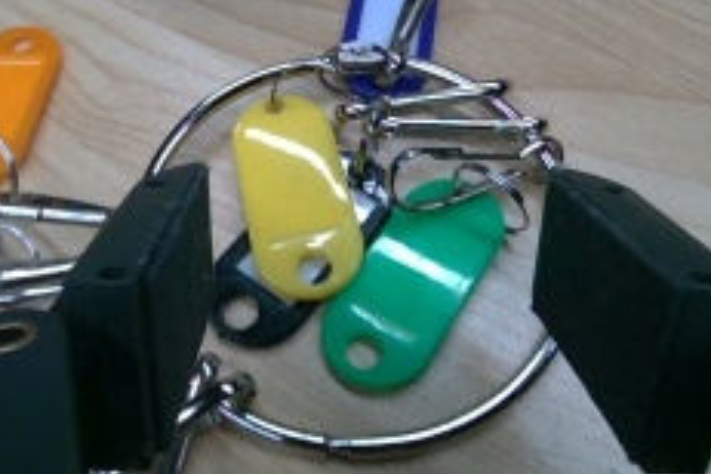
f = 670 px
<question>Before I do anything, I need to know how wide the yellow tag at <303, 226> is. Measure in cm. Tell me briefly.</question>
<answer>I'd put it at 2.1cm.</answer>
